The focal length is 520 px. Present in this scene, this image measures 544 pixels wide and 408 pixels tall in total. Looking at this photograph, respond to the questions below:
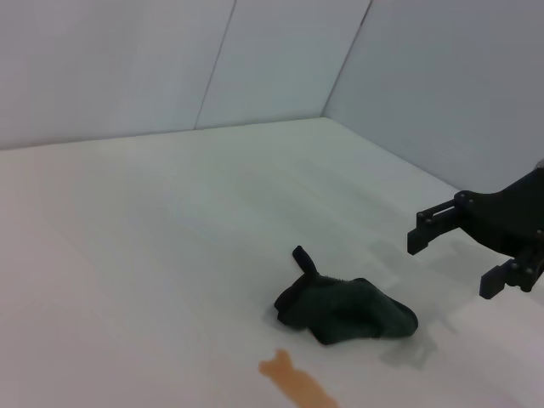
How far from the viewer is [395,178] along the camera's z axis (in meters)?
0.865

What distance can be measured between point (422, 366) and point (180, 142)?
390mm

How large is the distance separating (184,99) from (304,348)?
14.73 inches

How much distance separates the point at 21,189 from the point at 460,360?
1.365 ft

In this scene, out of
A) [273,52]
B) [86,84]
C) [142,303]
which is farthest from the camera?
[273,52]

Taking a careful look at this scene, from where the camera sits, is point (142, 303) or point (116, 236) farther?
point (116, 236)

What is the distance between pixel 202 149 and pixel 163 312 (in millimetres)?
323

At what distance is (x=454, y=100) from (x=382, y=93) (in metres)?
0.129

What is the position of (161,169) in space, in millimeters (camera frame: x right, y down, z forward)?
(-116, -41, 576)

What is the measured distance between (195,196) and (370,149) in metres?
0.497

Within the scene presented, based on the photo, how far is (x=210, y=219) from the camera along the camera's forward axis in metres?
0.522

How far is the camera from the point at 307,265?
1.671ft

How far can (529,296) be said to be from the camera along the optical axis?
2.165 feet

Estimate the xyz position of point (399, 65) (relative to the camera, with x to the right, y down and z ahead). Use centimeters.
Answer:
(23.8, -25.1, 92.7)

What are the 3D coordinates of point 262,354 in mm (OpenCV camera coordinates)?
(-3, 110, 383)

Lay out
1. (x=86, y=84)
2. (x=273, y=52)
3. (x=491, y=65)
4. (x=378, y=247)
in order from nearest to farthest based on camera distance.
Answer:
(x=86, y=84) < (x=378, y=247) < (x=273, y=52) < (x=491, y=65)

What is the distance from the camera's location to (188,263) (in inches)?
17.57

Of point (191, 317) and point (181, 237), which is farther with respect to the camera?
point (181, 237)

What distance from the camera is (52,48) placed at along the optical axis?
47.1 centimetres

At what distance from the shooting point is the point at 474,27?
847 mm

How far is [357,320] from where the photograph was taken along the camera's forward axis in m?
0.435

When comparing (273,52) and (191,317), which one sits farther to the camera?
(273,52)

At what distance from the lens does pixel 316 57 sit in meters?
0.870
